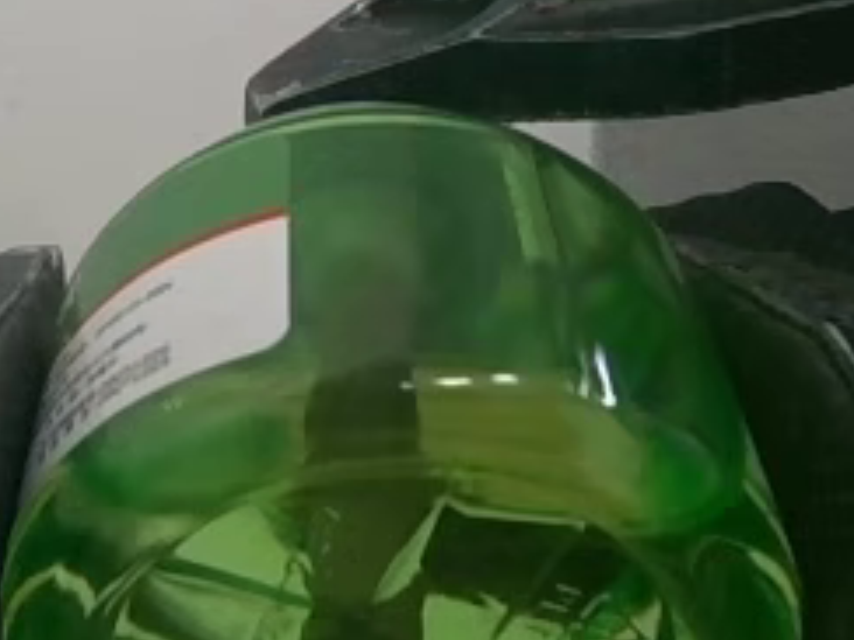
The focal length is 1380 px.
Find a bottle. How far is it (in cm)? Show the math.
Position in the image: (400, 589)
Opposite edges: (26, 498), (768, 498)
Span in the image = 768 - 26 = 742 px
Physical span ≈ 3.8 cm
Depth = focal length × physical span / span in the image = 1380 × 3.8 / 742 = 7.1 cm
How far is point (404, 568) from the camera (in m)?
0.071
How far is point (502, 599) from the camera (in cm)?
7.2
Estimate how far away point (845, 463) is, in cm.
6.8
